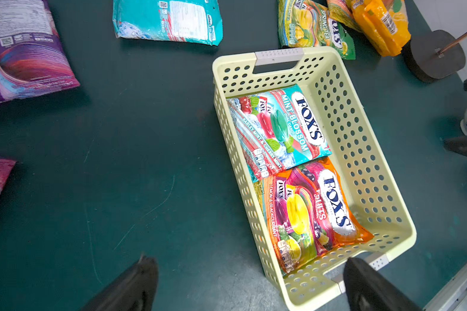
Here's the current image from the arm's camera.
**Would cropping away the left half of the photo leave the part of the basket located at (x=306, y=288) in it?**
Yes.

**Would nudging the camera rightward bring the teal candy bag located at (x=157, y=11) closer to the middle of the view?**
No.

